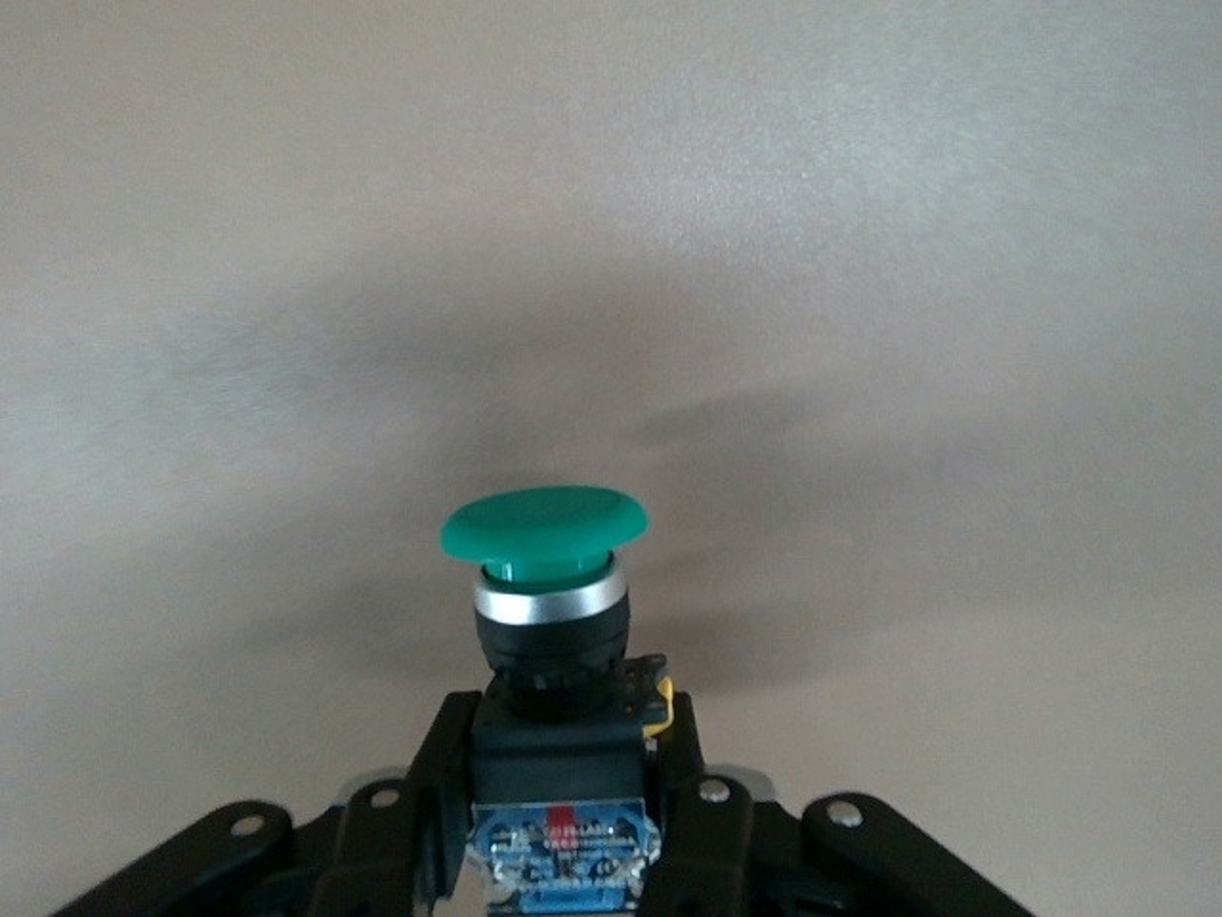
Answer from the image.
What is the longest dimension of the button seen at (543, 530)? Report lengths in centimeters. Approx. 3.8 cm
